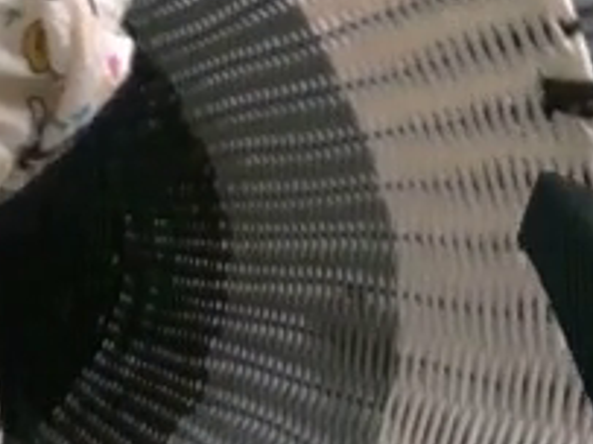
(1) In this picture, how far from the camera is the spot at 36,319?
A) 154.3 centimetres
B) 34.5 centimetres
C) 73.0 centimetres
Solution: C
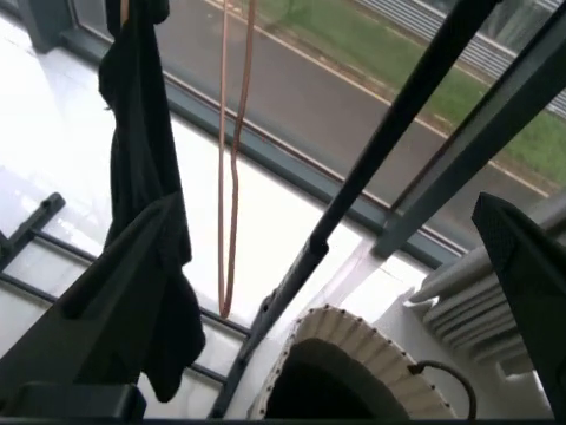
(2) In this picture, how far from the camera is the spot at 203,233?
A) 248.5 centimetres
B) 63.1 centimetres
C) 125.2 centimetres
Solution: C
